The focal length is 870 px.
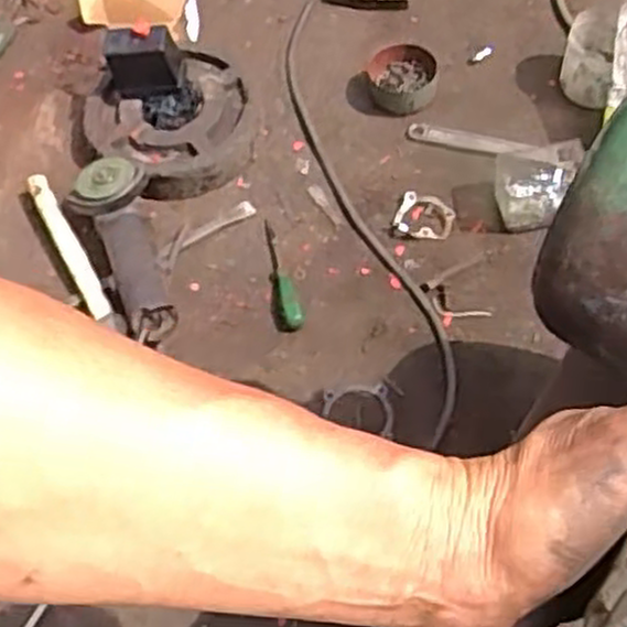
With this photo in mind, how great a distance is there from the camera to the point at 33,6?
1444 millimetres

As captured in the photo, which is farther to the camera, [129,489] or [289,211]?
[289,211]

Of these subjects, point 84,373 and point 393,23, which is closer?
point 84,373

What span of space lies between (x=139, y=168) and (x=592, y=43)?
694 millimetres

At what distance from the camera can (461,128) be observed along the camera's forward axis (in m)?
1.286

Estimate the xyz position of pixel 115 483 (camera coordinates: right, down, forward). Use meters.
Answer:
(-0.056, 0.048, 0.260)

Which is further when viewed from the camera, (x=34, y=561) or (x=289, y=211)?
(x=289, y=211)

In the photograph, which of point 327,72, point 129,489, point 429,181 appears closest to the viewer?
point 129,489

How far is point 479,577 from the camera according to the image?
0.907 feet

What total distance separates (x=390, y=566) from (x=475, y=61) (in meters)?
1.169

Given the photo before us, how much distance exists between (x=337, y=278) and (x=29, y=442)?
936mm

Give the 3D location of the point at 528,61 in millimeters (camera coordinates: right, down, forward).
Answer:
(333, -392, 1306)

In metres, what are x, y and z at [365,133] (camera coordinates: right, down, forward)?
(0.077, -0.267, 1.280)

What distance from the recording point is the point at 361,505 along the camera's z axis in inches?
10.82

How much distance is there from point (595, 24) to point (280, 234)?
0.570 m

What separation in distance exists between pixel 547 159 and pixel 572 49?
189 millimetres

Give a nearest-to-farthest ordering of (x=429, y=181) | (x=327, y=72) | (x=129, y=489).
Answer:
1. (x=129, y=489)
2. (x=429, y=181)
3. (x=327, y=72)

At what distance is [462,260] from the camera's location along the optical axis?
1164 mm

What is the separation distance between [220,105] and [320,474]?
103.4 cm

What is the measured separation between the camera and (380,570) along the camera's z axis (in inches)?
10.93

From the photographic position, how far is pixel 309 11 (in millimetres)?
1408

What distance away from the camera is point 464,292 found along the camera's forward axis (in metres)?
1.137

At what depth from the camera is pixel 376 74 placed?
1.302 meters
